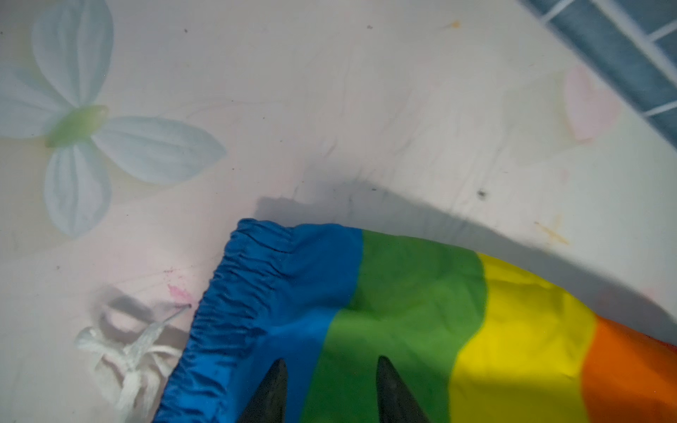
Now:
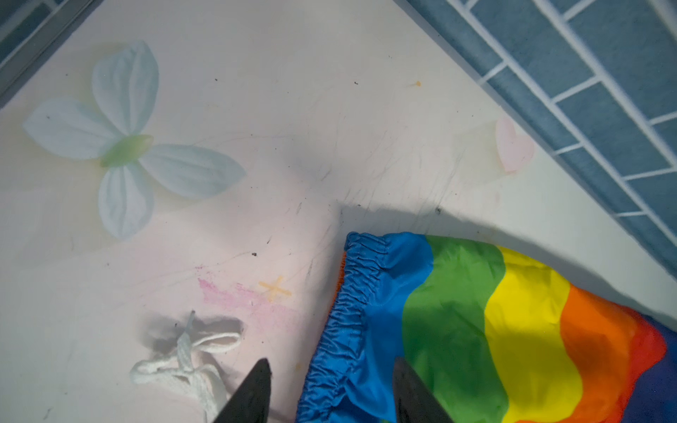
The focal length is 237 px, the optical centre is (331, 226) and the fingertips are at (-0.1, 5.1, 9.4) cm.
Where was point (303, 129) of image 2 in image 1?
[299, 92]
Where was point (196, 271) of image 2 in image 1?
[166, 275]
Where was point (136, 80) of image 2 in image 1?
[86, 36]
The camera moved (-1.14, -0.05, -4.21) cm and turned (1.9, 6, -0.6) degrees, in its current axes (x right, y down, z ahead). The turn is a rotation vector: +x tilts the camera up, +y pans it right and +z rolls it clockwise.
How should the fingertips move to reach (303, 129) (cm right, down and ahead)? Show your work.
Match in image 1: (299, 92)
Lens distortion: small
Corrected for the turn = (299, 92) rotated by (-1.9, -6, 0.6) degrees = (275, 99)
Disparity in y = 99 − 129 = -30 px
Pixels from centre = 99 − 226 = -127 px
Depth = (focal length × move down − pixels from centre × move ahead) ÷ disparity = (237 × (-0.05) − (-127) × (-4.21)) ÷ (-30) = (-11.85 − 534.67) ÷ (-30) = -546.52 ÷ (-30) = 18.2 cm
Right of the camera ≈ -2.2 cm
Down from the camera ≈ -6.9 cm
Offset = (right, down, depth) − fingertips = (-2.2, -6.9, 18.2) − (-0.1, 5.1, 9.4) = (-2.1, -12.0, 8.8) cm
Is that point where the fingertips would close? no
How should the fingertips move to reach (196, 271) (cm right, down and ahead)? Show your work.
Match in image 1: (166, 275)
Lens distortion: small
Corrected for the turn = (166, 275) rotated by (-1.9, -6, 0.6) degrees = (124, 286)
Disparity in x = 124 − 196 = -72 px
Pixels from centre = 124 − 331 = -207 px
Depth = (focal length × move right − pixels from centre × move ahead) ÷ disparity = (237 × (-1.14) − (-207) × (-4.21)) ÷ (-72) = (-270.18 − 871.47) ÷ (-72) = -1141.65 ÷ (-72) = 15.9 cm
Right of the camera ≈ -9.0 cm
Down from the camera ≈ 2.8 cm
Offset = (right, down, depth) − fingertips = (-9.0, 2.8, 15.9) − (-0.1, 5.1, 9.4) = (-8.9, -2.3, 6.5) cm
Is that point where the fingertips would close? no
